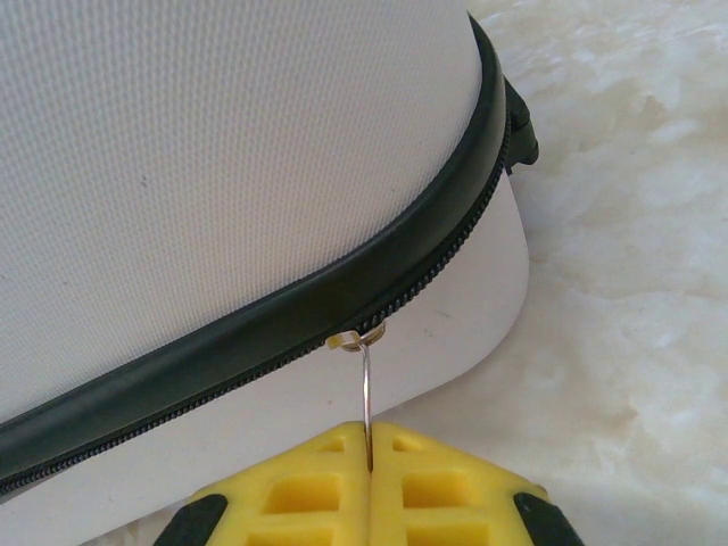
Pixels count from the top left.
Query: depth from camera for the spot at column 96, row 317
Report lengths in centimeters. No need to be exact. Use a full sentence.
Result: The spot at column 96, row 317 lies at roughly 8 centimetres from the camera.
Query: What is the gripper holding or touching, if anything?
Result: It is holding a thin metal loop attached to a zipper slider.
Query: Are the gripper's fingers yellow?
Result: Yes, the gripper's fingers are yellow.
Query: How far does the camera sit from the black zipper at column 283, row 329, in centimeters? No need to be exact. Use a full sentence.
Result: The depth of the black zipper at column 283, row 329 is 8 centimetres.
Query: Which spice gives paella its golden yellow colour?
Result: Saffron
Query: Distance between the black zipper at column 283, row 329 and the spot at column 668, row 520 please
Report lengths in centimeters. No need to be exact. Use a full sentence.
Result: The Euclidean distance from the black zipper at column 283, row 329 to the spot at column 668, row 520 measures 13 centimetres.
Query: Depth difference? the spot at column 567, row 369 vs. the spot at column 243, row 185. Report lengths in centimeters. No need to be exact. Use a full sentence.
Result: Along the depth axis, the spot at column 567, row 369 lies beyond the spot at column 243, row 185 by 9 centimetres.
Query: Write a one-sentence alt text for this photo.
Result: A yellow gripper pulls on the zipper of a white case with black trim, resting on a pale, fluffy-looking surface.
